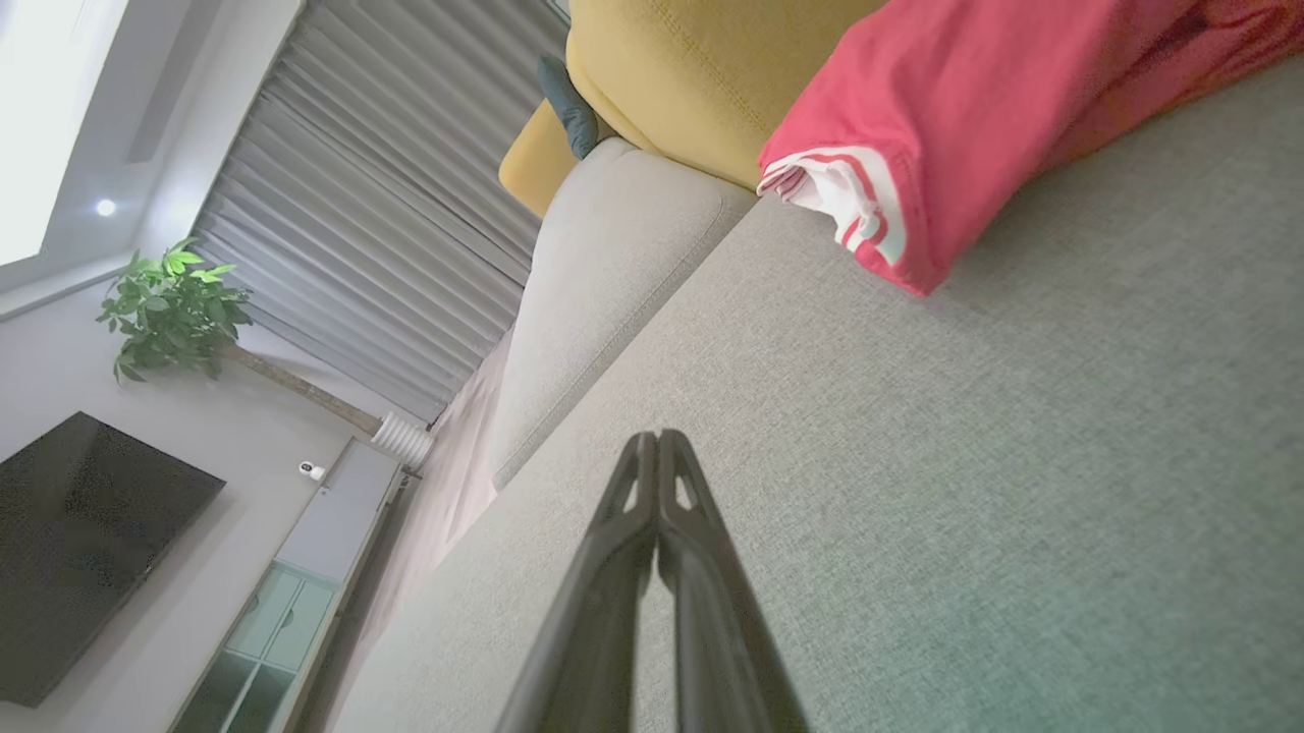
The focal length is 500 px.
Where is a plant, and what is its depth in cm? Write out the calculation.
Location: (173, 309)
Edge pixels: (169, 247), (176, 369)
Span in pixels = sqrt((176 - 169)^2 + (369 - 247)^2) = 122 px
Real span ≈ 72.6 cm
Depth = focal length * real span / span in pixels = 500 * 72.6 / 122 = 297.5 cm
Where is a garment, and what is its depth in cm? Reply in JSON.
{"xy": [978, 113], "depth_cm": 16.9}
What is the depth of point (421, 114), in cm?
324.0
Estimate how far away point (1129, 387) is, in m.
0.132
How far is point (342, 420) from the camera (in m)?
3.494
